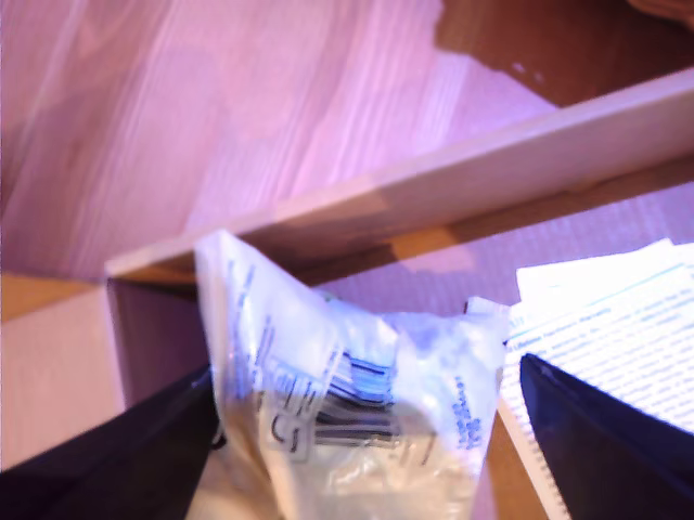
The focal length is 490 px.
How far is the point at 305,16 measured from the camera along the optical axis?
20.8cm

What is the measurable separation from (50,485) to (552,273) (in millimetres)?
156

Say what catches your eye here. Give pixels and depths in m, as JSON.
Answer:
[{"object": "printed paper sheet", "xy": [607, 314], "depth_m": 0.168}]

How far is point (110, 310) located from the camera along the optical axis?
15.8 centimetres

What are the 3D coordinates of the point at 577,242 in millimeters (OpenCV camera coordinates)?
(78, -8, 172)

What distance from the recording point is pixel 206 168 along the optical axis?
211 millimetres

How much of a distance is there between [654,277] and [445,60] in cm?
11.0

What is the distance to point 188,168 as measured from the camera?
0.697ft

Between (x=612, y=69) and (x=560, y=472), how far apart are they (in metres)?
0.142

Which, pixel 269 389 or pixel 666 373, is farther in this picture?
pixel 666 373

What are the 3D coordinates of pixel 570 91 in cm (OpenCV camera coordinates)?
(7.9, -6.4, 18.0)

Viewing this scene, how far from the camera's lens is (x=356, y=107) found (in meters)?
0.198

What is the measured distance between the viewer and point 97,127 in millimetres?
226

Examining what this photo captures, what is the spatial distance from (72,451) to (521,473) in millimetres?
139

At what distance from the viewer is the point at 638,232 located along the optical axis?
169mm

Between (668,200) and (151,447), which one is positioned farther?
(668,200)

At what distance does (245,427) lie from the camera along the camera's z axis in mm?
107
